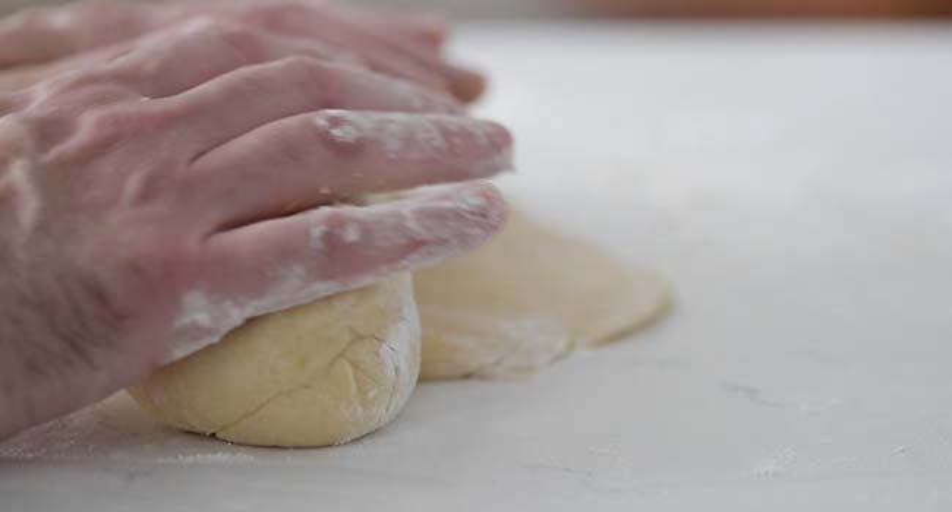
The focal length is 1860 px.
<question>Range to the ball of dough @ (x=299, y=372)? [centimeters] Just the number.</question>
<answer>42.2</answer>
